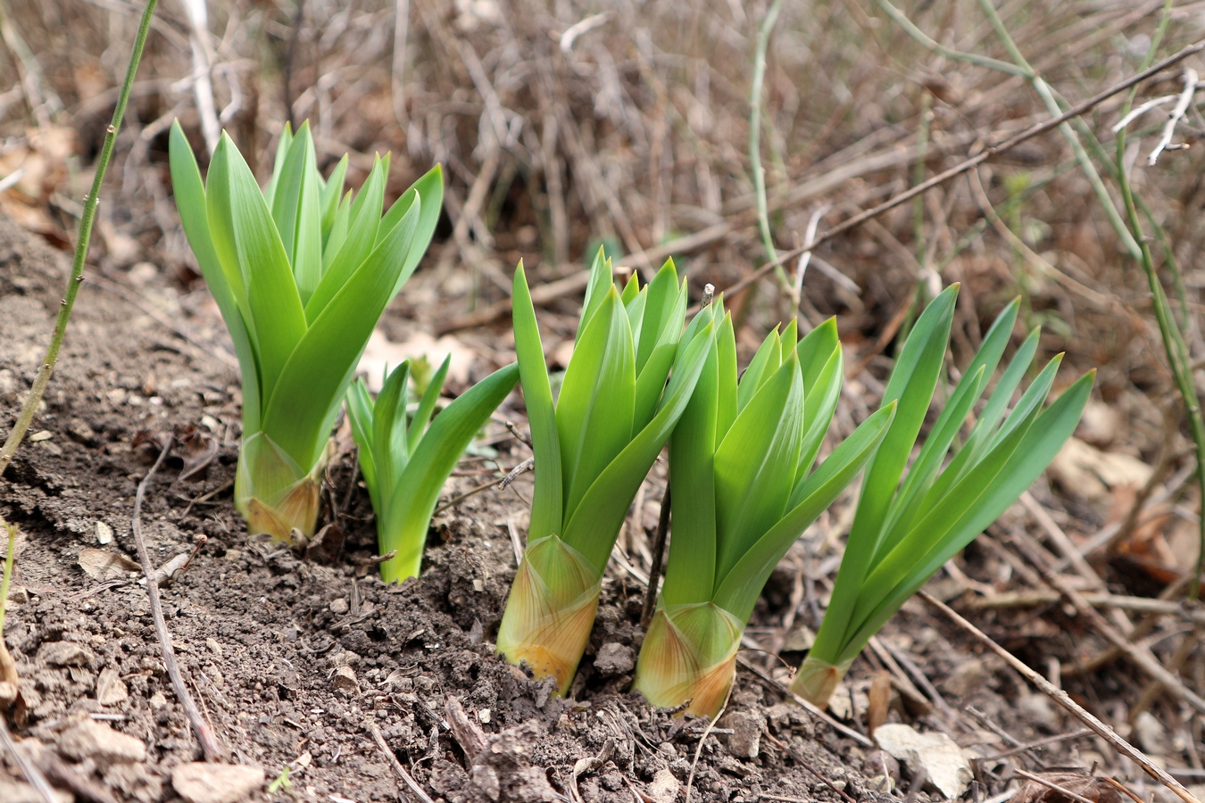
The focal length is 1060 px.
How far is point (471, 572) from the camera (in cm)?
54.5
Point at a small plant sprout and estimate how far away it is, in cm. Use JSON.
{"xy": [592, 448], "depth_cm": 45.6}
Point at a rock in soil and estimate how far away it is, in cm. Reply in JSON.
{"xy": [100, 744], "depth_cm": 38.1}
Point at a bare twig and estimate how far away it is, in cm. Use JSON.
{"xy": [162, 623], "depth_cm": 44.3}
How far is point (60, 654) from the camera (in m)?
0.417
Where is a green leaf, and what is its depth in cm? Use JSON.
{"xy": [888, 459], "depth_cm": 49.0}
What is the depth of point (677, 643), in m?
0.489
